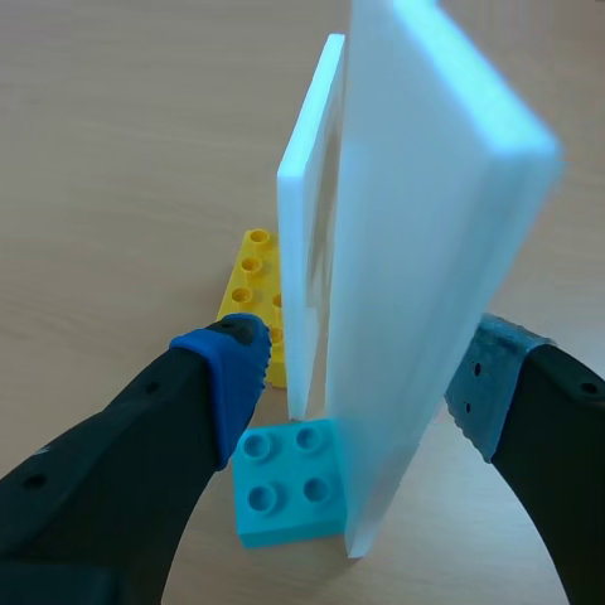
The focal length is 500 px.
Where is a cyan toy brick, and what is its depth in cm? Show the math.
Position in the image: (289, 484)
Opposite edges: (280, 425), (294, 541)
Size in the image = sqrt((294 - 280)**2 + (541 - 425)**2) = 117 px
True size ~ 3.5 cm
Distance = focal length * true size / size in the image = 500 * 3.5 / 117 = 15.0 cm
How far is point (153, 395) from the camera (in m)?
0.095
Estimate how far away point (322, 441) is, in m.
0.154
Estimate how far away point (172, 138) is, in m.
0.285
